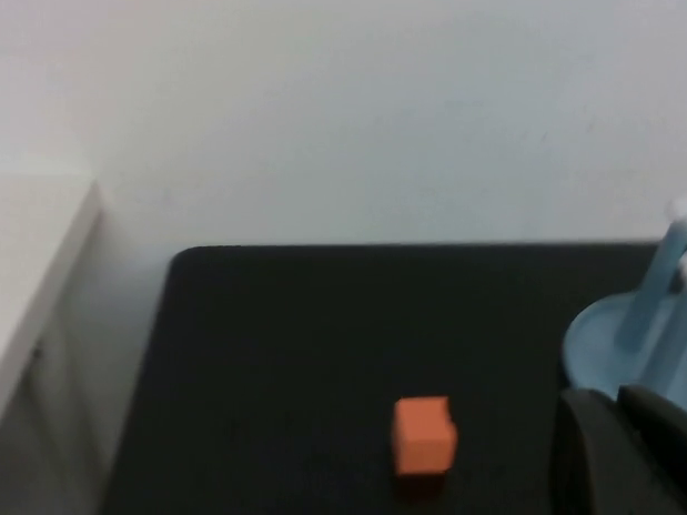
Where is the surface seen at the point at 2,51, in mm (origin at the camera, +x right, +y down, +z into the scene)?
(-316, -191, 636)

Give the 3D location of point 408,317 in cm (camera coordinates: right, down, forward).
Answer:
(6.6, 6.1, 67.4)

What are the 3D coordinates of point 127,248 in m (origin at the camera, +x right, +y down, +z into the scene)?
(-0.246, -0.011, 0.774)

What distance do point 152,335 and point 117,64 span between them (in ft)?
0.85

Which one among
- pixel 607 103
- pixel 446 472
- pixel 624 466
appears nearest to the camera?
pixel 624 466

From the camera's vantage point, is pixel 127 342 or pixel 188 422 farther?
pixel 127 342

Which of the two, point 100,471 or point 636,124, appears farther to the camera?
point 100,471

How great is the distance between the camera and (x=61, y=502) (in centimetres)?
97.9

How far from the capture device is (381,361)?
2.035 ft

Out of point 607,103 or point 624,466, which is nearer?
point 624,466

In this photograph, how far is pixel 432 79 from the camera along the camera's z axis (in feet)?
2.17

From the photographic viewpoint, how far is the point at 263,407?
1.868 ft

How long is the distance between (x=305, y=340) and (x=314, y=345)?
0.01 metres

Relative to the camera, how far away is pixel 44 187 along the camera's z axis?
72.3 cm

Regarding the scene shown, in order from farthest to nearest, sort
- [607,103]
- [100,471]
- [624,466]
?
[100,471]
[607,103]
[624,466]

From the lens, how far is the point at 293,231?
767mm

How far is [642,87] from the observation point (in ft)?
2.20

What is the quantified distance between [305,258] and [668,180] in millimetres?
405

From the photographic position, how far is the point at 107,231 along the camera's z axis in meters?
0.76

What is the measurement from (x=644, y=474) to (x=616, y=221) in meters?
0.74

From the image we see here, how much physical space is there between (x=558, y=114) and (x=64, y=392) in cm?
64.9

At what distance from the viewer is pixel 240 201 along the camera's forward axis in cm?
74.1

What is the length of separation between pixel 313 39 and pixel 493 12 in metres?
0.17
